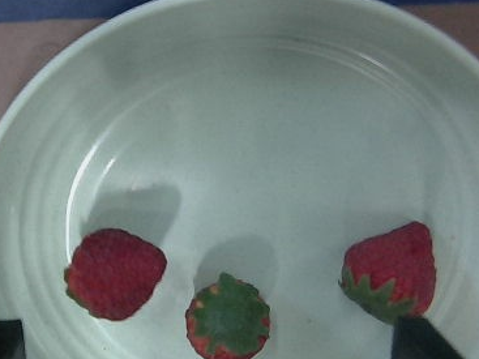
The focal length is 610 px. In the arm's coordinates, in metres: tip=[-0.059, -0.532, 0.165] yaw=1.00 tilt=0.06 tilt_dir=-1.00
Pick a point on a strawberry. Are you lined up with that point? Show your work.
Strawberry: at (389, 272)
Where the gripper would land: (203, 246)
Offset right in the picture ~ 0.059 m
Offset up in the picture ~ 0.000 m
Picture right, in the arm's axes = (cos(yaw), sin(yaw)) = (cos(1.00), sin(1.00)) = (0.540, 0.841)
Picture up, in the arm's axes = (-sin(yaw), cos(yaw)) = (-0.841, 0.540)
Move = offset right * picture right + offset up * picture up = 0.059 * (0.540, 0.841) + 0.000 * (-0.841, 0.540) = (0.032, 0.050) m
Target = tip + move = (-0.059, -0.532) + (0.032, 0.050) = (-0.027, -0.482) m
Length of the move = sqrt(0.032**2 + 0.050**2) = 0.059 m
Lined up (within 0.02 m)? 0.059 >= 0.02, so no
